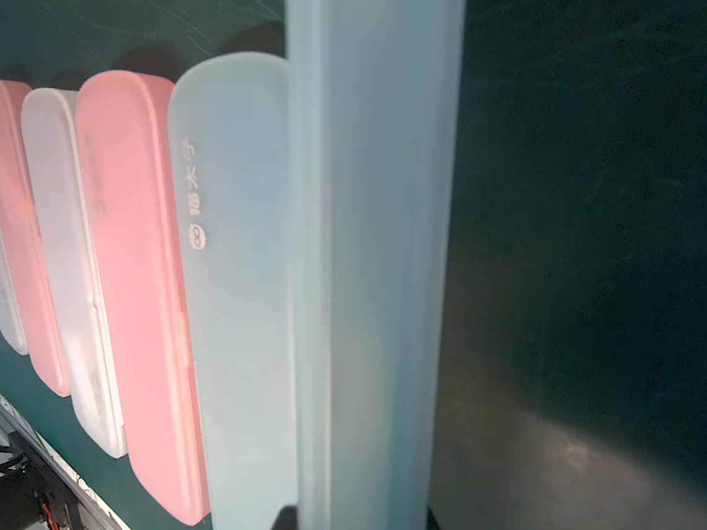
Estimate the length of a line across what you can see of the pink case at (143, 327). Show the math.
True size ≈ 21.3 cm
Endpoints: (121, 70), (158, 501)
Size in pixels = √((158 − 121)² + (501 − 70)²) = 433 px
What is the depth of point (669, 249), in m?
0.088
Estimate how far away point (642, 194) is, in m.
0.089
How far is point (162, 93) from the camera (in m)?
0.170
